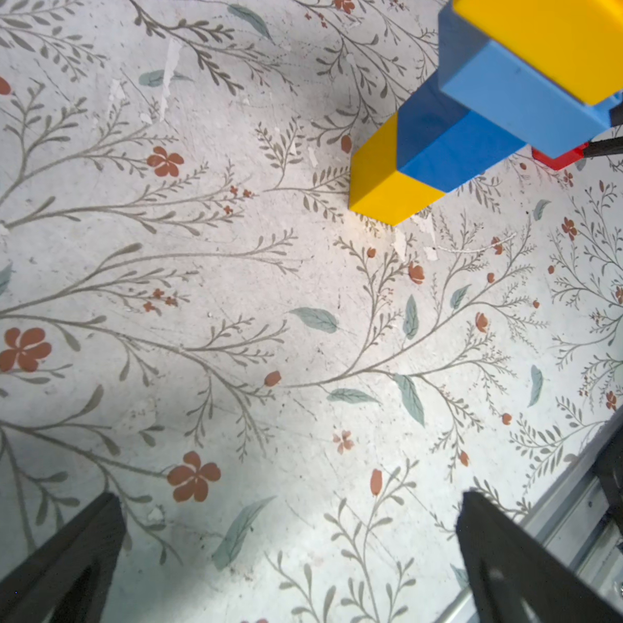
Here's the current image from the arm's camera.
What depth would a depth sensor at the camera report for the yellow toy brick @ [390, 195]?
178 millimeters

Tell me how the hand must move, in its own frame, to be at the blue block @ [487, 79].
right 64 millimeters, up 100 millimeters, forward 69 millimeters

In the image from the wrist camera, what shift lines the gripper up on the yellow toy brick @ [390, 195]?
right 52 millimeters, up 56 millimeters

